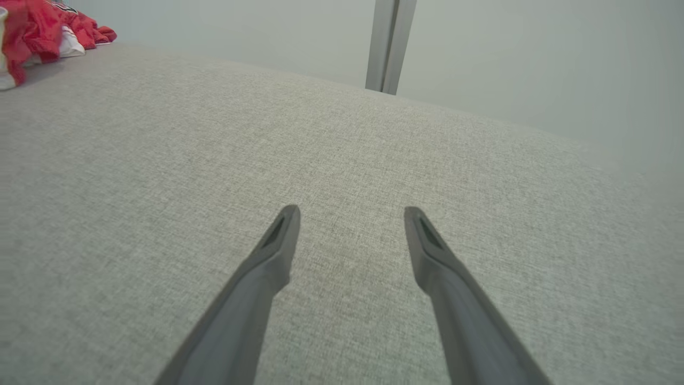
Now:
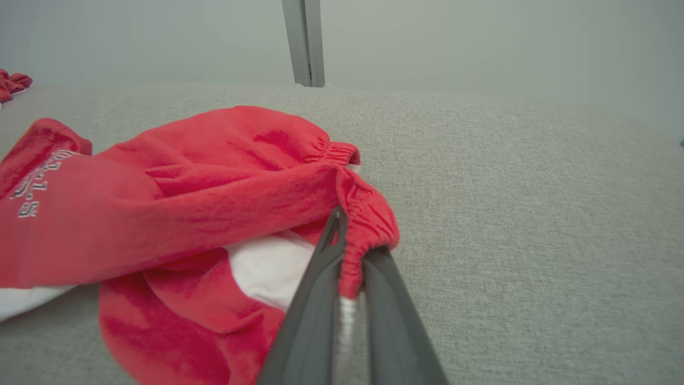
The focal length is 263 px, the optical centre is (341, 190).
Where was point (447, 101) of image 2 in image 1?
[563, 140]
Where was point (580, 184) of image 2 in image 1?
out of view
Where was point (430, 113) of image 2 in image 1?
[549, 150]
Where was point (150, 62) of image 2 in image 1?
[226, 43]
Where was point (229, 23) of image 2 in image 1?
[315, 18]
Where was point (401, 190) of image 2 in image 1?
[537, 237]
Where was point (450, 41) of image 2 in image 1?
[543, 78]
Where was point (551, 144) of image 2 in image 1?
out of view
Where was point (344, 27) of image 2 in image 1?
[432, 43]
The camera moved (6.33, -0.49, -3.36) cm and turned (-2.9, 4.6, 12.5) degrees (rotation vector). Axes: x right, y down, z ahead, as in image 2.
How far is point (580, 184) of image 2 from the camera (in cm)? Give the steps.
In image 1: out of view, so can't triangulate
Depth: about 20.9 cm
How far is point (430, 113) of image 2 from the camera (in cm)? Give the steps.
In image 1: (549, 150)
Lens distortion: small
Without the rotation = (549, 150) rotated by (2.9, -4.6, -12.5) degrees = (505, 99)
Disparity in x = 505 - 430 = 75 px
Pixels from centre = 505 - 341 = 164 px
Depth = (focal length * move right - pixels from centre * move ahead) / disparity = (263 * 6.33 - 164 * (-3.36)) / 75 = (1664.79 - (-551.04)) / 75 = 2215.83 / 75 = 29.5 cm
